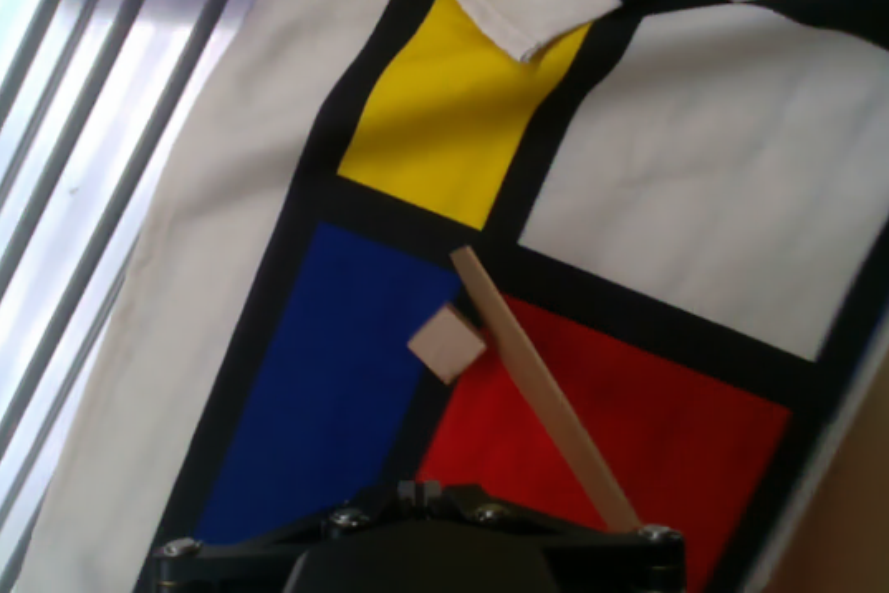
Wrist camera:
How much is the width of the tiny tan block at (449, 343)? Reply in plain English.
It's about 3.1 centimeters across.
Quick one: depth of the tiny tan block at (449, 343)? Reply in plain English.
The camera is 37.2 centimeters from the tiny tan block at (449, 343).
Find the distance between the narrow slat at (542, 386) and the camera. Reply in plain English.
Looks like 33.5 centimeters.
